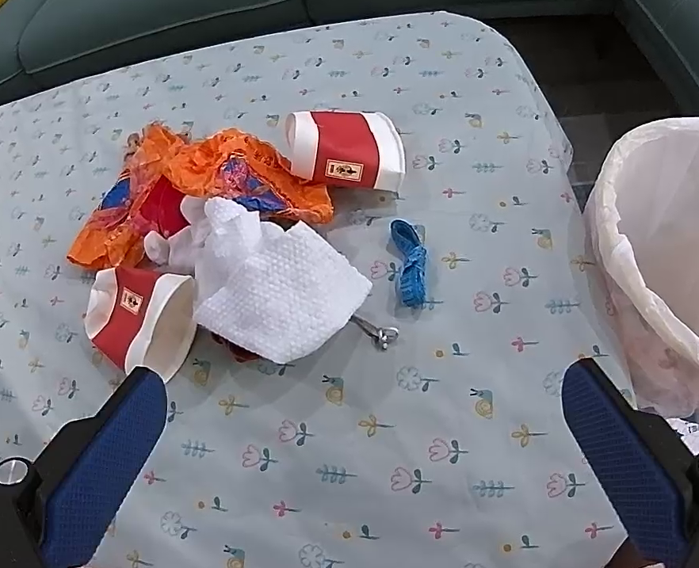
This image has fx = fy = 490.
What distance is the white tissue at (280, 287) from the camera at, in centimetres?
Answer:
29.0cm
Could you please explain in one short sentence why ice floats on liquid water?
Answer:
Ice floats because it is less dense than liquid water.
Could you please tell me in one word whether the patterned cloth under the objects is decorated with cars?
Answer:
No
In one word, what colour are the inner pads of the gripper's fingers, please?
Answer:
Blue
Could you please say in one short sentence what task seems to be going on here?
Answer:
The gripper seems to be tidying up a cluttered surface, perhaps putting rubbish into the nearby bin.
